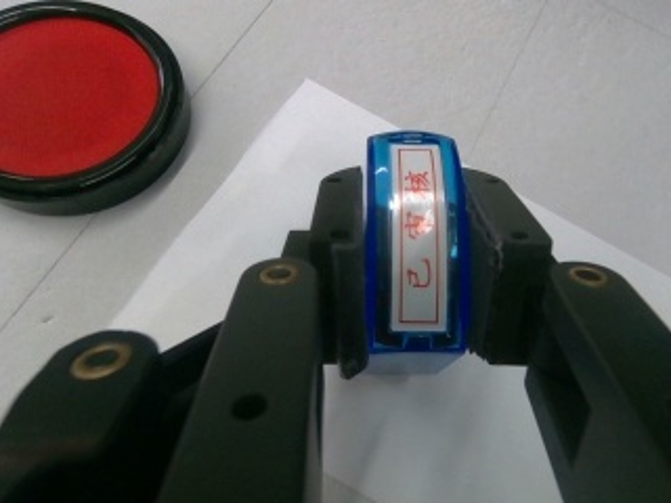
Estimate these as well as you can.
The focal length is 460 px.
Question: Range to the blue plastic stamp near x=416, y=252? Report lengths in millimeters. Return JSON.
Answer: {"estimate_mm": 98}

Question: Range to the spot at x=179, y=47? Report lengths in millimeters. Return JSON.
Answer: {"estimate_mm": 163}

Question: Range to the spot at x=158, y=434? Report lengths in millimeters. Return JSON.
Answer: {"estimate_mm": 66}

